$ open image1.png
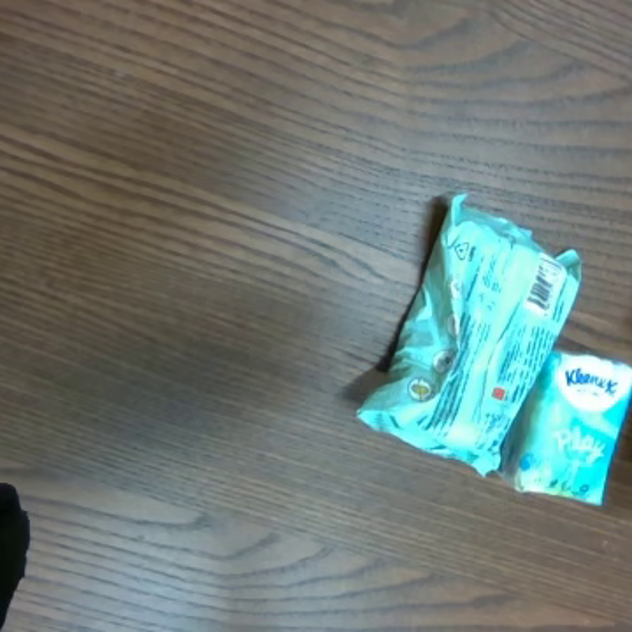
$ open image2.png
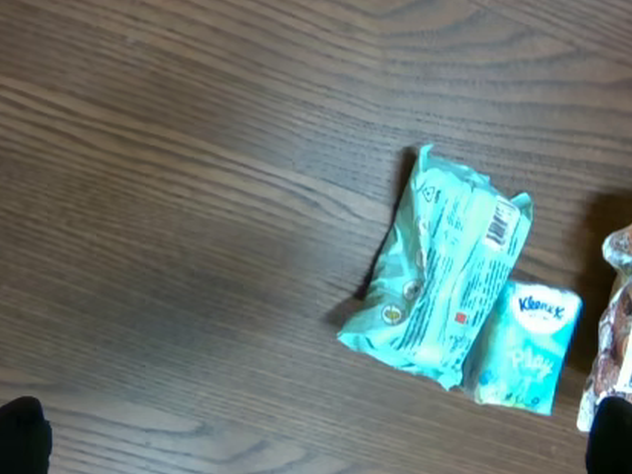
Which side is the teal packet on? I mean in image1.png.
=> Right
